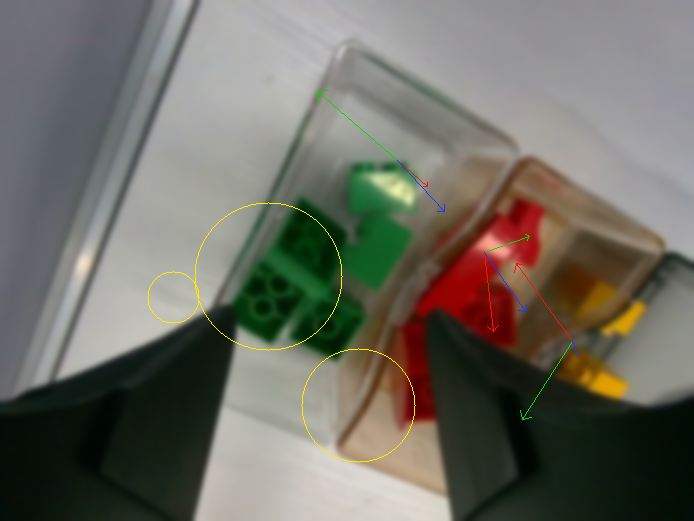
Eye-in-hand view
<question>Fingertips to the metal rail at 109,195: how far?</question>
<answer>15.2 centimeters</answer>
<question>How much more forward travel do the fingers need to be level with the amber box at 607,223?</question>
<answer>5.4 centimeters</answer>
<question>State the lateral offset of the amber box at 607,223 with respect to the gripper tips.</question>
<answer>12.4 centimeters right</answer>
